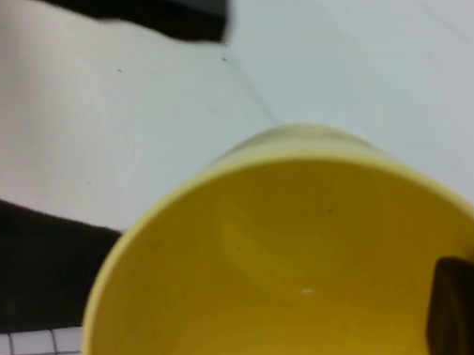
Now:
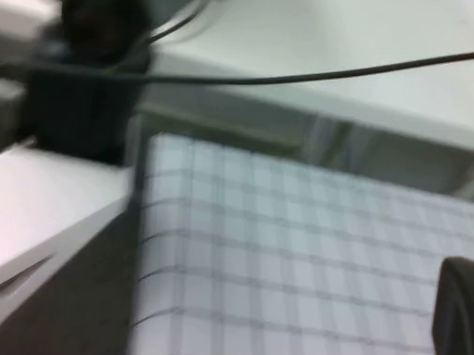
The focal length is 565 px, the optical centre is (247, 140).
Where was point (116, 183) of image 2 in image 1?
out of view
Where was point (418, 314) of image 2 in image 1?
out of view
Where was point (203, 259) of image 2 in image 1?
out of view
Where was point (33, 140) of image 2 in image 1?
out of view
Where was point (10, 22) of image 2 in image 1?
out of view
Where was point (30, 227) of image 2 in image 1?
out of view
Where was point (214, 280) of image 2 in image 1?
out of view
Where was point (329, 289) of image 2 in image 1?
out of view
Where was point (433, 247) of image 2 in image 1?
out of view
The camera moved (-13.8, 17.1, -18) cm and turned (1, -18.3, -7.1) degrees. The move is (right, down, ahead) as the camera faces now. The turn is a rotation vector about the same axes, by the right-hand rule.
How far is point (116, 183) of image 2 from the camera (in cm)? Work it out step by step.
Match in image 1: out of view, so can't triangulate
Depth: about 50.1 cm
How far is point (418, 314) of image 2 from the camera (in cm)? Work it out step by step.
Match in image 1: out of view, so can't triangulate
Depth: about 62.1 cm
